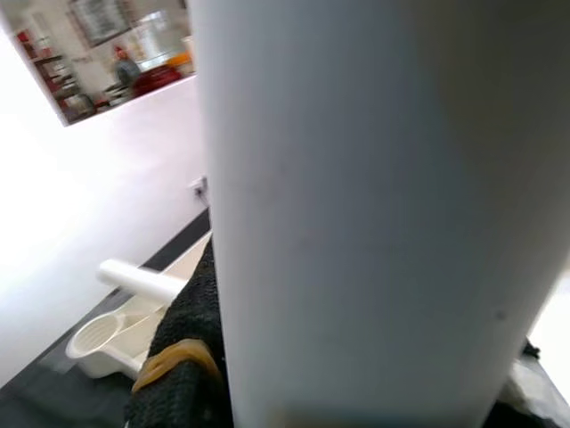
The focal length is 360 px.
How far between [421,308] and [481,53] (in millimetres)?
36

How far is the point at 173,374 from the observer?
0.062m

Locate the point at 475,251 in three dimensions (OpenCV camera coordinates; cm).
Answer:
(2.7, 0.6, 5.1)

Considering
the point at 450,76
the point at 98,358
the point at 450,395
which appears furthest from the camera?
the point at 98,358

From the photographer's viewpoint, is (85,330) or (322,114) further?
(85,330)

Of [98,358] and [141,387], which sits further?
[98,358]

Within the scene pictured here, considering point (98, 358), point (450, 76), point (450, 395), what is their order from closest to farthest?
point (450, 76)
point (450, 395)
point (98, 358)

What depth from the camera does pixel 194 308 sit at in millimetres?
72

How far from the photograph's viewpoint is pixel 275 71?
49 millimetres

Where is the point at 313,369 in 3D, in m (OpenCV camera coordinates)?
(0.005, 0.027, 0.061)

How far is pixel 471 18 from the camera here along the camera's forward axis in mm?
39

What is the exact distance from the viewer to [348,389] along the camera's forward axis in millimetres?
62

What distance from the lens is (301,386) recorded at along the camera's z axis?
6.3 cm

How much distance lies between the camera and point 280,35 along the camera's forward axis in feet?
0.153

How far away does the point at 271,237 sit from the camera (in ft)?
0.181

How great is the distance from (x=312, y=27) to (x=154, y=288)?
0.319m

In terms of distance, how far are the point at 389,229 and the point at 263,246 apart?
1.9 cm

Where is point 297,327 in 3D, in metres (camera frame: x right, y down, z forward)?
(0.002, 0.019, 0.058)

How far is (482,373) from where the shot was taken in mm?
64

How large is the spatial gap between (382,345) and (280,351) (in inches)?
0.67

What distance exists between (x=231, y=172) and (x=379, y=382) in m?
0.043

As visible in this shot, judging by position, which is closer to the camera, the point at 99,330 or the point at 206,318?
the point at 206,318

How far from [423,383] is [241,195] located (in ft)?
0.145
